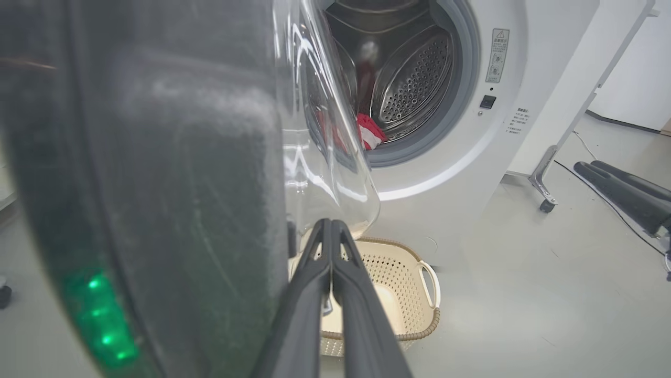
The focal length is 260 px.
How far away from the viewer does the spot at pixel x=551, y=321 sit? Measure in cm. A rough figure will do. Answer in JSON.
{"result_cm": 62}
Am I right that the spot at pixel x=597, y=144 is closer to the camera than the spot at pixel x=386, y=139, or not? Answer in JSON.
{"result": false}
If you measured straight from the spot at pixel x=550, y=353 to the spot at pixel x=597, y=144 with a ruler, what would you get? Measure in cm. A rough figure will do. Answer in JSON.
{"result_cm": 207}
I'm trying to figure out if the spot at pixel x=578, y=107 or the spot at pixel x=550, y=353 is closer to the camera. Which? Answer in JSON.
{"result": "spot at pixel x=550, y=353"}
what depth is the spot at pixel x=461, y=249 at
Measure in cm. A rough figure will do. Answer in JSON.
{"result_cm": 77}
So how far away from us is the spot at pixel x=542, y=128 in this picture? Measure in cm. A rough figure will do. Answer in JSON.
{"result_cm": 98}
